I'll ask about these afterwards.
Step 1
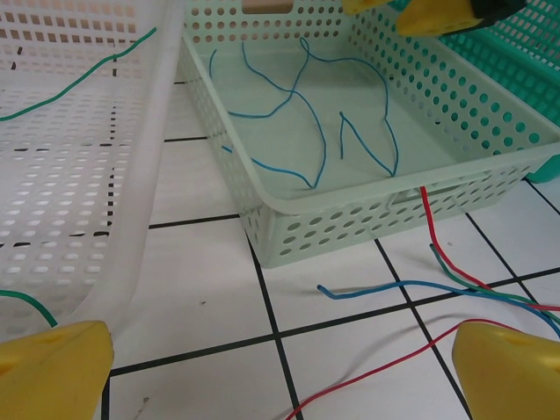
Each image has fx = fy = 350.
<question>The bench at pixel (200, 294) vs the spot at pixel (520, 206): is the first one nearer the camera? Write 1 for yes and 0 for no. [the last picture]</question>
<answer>1</answer>
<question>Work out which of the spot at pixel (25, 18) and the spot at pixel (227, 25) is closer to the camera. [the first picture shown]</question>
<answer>The spot at pixel (25, 18).</answer>
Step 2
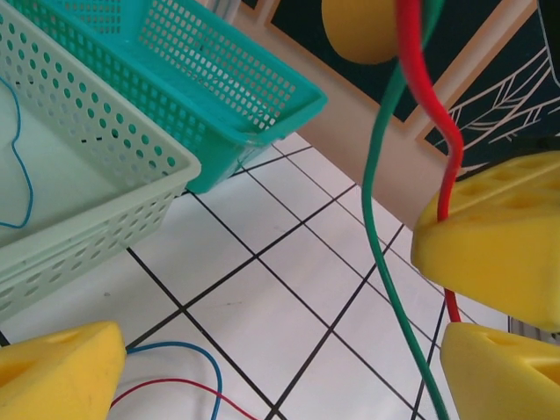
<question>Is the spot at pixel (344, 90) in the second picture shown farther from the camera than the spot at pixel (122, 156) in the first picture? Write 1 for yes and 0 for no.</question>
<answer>1</answer>
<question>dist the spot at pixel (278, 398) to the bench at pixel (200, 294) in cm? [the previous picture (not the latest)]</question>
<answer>About 8.0 cm.</answer>
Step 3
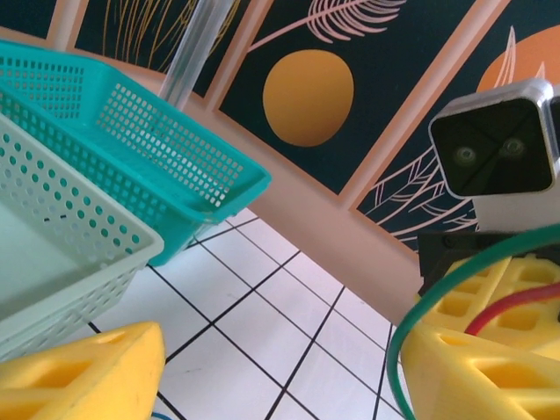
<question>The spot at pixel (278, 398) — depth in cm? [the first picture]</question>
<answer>About 19.5 cm.</answer>
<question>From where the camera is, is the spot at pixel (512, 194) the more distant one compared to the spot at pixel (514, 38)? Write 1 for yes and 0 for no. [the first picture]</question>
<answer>0</answer>
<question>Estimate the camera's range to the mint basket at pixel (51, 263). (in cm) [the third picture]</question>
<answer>About 31.7 cm.</answer>
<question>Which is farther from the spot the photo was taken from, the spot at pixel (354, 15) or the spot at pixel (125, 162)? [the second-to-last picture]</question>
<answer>The spot at pixel (354, 15).</answer>
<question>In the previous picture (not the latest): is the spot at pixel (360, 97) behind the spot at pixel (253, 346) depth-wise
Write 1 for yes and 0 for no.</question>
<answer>1</answer>
